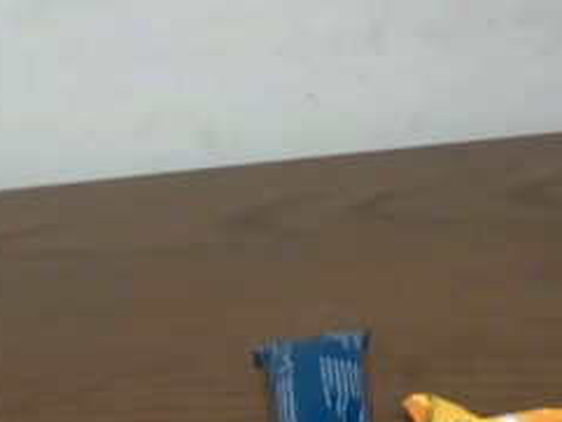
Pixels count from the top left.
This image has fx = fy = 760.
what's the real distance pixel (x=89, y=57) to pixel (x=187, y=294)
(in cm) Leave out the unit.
23.6
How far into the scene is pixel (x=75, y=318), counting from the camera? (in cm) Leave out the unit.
44.4
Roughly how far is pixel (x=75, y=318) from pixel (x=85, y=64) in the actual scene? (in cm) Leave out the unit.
23.2
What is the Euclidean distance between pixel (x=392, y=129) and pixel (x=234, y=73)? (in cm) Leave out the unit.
13.3
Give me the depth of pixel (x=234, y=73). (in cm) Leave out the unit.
59.5
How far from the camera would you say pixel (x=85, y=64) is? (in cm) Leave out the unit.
59.3
